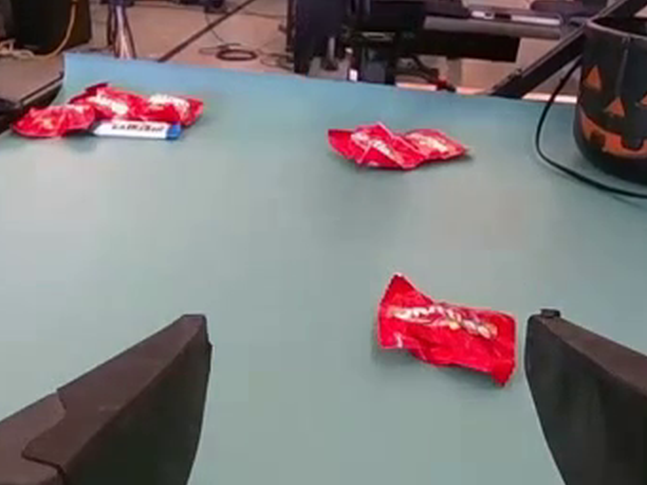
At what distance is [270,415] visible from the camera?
0.295 meters

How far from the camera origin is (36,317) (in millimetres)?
346

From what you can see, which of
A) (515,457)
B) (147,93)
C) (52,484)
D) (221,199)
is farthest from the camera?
(147,93)

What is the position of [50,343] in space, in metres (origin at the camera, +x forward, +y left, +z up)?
(0.327, 0.147, -0.055)

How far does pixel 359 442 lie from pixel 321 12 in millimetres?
826

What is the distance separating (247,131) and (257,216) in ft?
0.623

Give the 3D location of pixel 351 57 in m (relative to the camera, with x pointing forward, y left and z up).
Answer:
(0.745, -0.034, 0.225)

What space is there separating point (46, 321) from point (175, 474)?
28.9 cm

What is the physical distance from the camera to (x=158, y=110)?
0.633 m

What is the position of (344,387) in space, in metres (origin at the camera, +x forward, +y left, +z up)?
(0.316, -0.011, -0.074)

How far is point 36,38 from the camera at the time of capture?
3657 millimetres

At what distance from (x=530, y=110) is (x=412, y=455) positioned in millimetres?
596

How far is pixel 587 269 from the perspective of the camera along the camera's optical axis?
44.1cm

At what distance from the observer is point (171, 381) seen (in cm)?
8.5

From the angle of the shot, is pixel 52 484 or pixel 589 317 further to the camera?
pixel 589 317

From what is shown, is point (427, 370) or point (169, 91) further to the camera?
point (169, 91)

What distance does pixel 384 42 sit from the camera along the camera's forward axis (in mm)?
702

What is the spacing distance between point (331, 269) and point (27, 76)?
358.1 centimetres

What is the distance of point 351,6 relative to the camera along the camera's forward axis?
2.294ft

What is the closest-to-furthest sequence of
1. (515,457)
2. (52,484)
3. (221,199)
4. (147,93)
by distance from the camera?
1. (52,484)
2. (515,457)
3. (221,199)
4. (147,93)

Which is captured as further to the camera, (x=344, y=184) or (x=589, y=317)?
(x=344, y=184)

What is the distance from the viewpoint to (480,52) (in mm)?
1092

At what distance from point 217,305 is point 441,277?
152 mm
